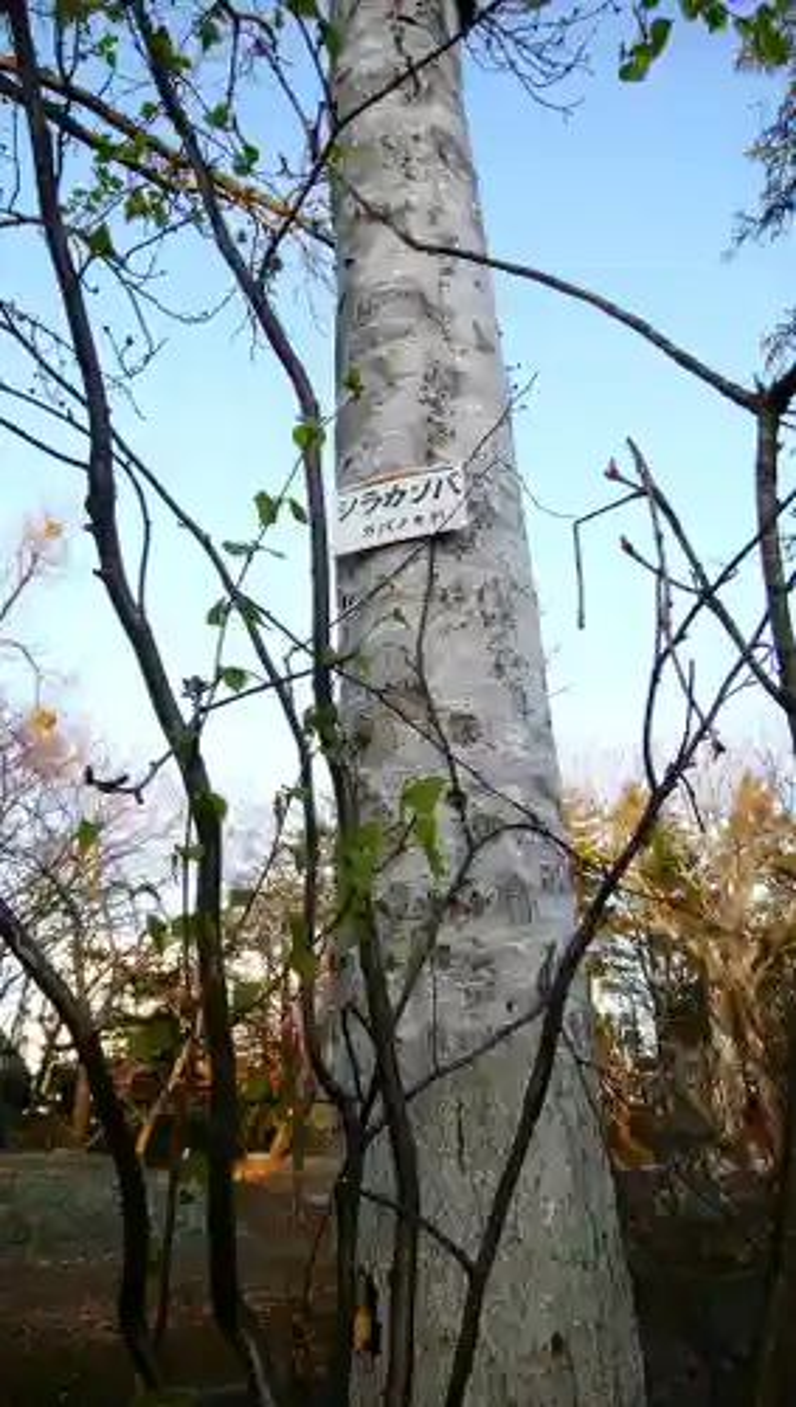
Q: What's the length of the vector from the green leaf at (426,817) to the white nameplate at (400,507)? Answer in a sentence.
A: I get 0.85 metres.
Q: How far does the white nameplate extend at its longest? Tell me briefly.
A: Looks like 0.18 metres.
